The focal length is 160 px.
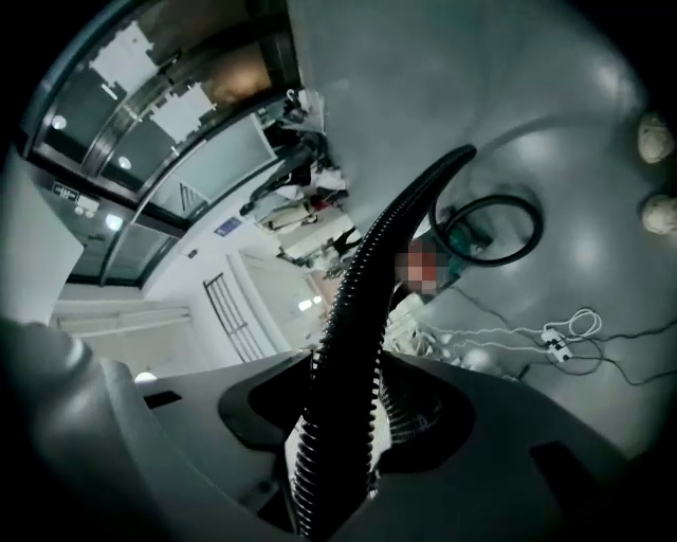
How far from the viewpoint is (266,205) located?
2.02 metres

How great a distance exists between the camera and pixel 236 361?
2.99 metres

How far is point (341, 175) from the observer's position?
6.715 ft

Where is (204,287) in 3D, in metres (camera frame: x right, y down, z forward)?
(-3.283, 0.306, 3.095)

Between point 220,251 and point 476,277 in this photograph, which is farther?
point 220,251

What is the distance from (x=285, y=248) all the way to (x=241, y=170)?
1840mm

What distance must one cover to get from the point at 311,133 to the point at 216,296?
370.5 cm

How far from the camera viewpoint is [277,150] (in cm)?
203.5

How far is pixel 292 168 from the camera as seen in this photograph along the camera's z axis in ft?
5.91

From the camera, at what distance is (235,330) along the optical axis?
9.945 feet

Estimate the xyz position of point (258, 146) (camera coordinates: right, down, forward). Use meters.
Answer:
(-1.158, -1.750, 1.697)

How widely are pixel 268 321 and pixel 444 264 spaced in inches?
118.89

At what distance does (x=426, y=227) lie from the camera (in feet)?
3.79

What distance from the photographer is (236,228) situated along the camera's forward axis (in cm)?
240.7

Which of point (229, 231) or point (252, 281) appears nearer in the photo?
point (229, 231)

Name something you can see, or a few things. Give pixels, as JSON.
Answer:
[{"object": "power strip", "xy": [556, 336]}, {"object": "hose", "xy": [364, 286]}]

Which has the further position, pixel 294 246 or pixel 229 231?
pixel 294 246

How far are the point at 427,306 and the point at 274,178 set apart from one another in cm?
269.5
